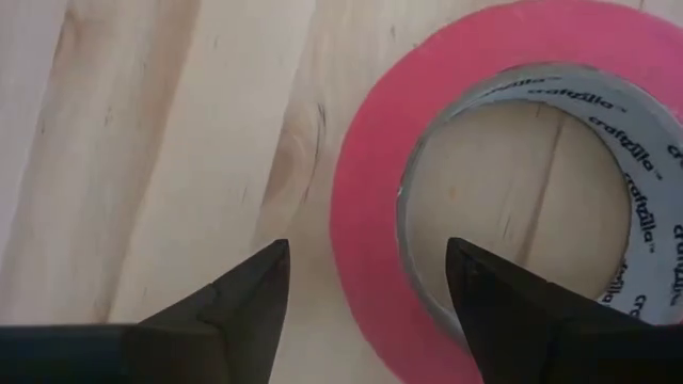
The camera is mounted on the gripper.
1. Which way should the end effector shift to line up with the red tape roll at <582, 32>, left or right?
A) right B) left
A) right
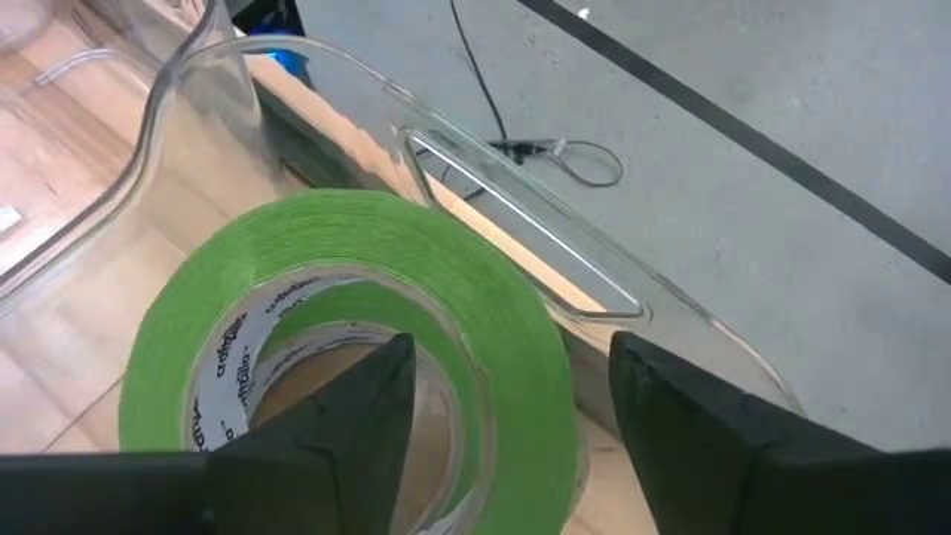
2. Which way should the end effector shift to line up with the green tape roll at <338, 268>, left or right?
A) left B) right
A) left
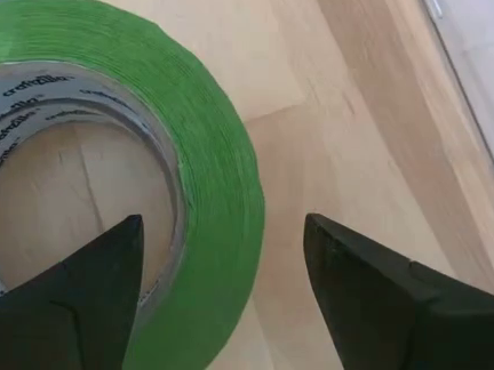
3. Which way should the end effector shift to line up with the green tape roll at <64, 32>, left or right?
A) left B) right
A) left
